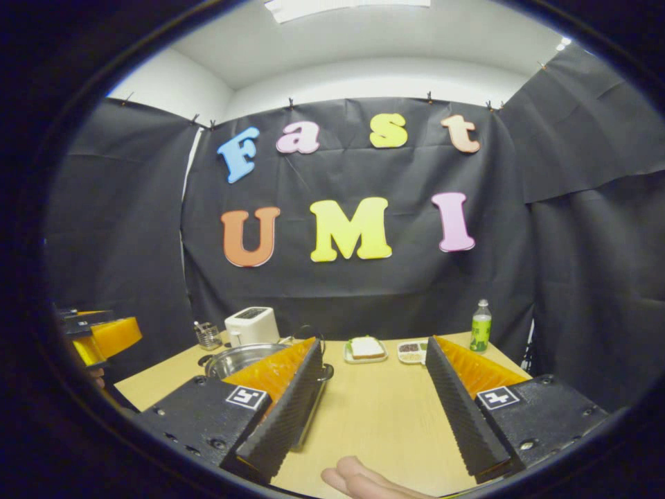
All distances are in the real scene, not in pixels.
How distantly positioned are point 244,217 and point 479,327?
1099 mm

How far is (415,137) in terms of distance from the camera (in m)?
0.995

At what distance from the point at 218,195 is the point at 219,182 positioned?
0.260ft

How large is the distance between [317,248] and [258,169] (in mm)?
571

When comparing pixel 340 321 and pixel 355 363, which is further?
pixel 340 321

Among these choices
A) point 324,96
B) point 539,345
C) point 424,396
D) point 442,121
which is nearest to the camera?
point 424,396

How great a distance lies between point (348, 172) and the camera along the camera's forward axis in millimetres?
1049

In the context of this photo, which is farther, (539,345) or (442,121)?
(442,121)

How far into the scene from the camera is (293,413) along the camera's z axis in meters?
0.075

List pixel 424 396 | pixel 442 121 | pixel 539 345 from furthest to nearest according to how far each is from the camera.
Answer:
pixel 442 121 > pixel 539 345 > pixel 424 396

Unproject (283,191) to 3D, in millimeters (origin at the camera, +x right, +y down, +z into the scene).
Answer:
(-250, -323, 1066)

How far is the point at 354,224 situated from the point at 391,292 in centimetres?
39.1

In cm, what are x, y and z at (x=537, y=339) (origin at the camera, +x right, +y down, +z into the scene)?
(97.7, 50.8, 65.3)

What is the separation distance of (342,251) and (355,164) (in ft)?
1.625

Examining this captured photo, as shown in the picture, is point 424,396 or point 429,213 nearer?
point 424,396

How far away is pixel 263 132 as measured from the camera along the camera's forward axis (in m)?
1.071

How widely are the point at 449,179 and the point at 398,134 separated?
0.400 meters

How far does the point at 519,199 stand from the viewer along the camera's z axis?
2.638 feet

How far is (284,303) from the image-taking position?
1.016 m

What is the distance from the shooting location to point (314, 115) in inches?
43.98

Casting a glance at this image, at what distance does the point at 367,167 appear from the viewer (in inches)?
40.62

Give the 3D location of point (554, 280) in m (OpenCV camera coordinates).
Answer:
(0.936, 0.147, 0.590)

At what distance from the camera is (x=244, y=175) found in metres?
1.046
